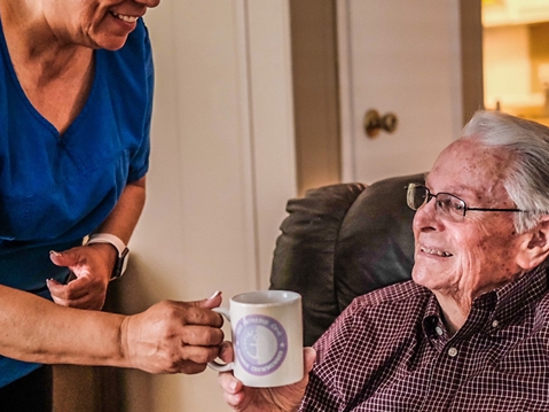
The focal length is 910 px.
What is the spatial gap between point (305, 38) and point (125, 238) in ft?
3.32

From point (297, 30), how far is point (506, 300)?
3.56ft

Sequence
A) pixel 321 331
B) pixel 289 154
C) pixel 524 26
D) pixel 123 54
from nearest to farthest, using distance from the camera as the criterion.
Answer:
1. pixel 123 54
2. pixel 321 331
3. pixel 289 154
4. pixel 524 26

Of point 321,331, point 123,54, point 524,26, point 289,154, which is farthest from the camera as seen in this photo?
point 524,26

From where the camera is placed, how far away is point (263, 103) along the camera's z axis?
2.41m

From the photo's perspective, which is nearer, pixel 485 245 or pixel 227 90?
pixel 485 245

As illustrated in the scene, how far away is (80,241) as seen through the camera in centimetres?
155

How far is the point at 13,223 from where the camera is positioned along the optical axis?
52.5 inches

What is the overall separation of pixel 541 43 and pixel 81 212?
4.23 m

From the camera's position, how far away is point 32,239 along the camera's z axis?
1394 mm

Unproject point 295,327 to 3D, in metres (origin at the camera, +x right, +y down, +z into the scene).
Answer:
(0.02, 0.15, 1.10)

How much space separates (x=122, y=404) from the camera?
2.80 m

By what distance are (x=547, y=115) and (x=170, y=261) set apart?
3115 mm

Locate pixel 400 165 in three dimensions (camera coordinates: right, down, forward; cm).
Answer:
(37, -12, 270)

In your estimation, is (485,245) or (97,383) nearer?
(485,245)

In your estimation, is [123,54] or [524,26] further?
[524,26]

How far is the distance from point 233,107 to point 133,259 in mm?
587

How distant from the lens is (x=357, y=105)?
2.55 m

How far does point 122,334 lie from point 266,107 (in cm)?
135

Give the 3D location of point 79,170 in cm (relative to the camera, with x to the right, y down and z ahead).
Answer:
(-31, -6, 142)

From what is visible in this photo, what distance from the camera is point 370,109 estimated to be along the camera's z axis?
8.51 ft

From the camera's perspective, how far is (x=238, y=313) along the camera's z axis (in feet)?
3.58

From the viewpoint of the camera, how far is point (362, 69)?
2.56 metres
